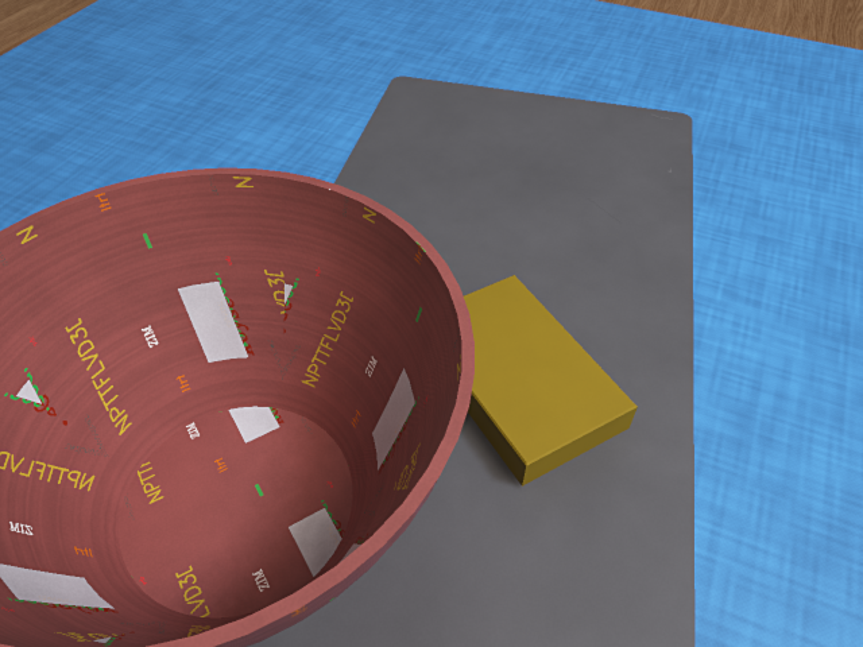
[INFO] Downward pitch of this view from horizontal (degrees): 48
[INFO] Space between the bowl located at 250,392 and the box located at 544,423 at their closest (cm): 4.4
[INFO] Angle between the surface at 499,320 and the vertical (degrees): 90
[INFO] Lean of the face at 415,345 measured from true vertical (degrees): 21
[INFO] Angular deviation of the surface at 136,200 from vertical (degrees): 13
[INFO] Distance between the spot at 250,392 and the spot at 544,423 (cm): 13.8
